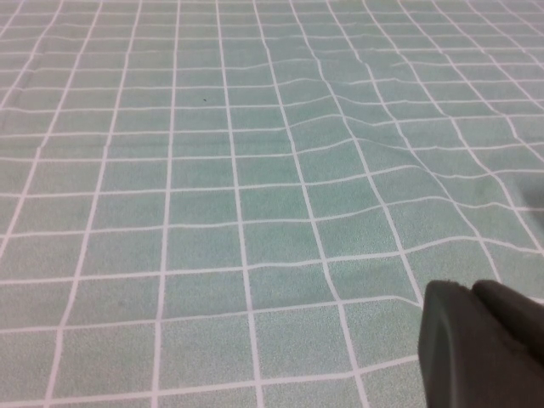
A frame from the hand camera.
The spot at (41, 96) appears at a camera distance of 448 mm.
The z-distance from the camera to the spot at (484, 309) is 95 mm.
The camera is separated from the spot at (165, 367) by 245 mm.
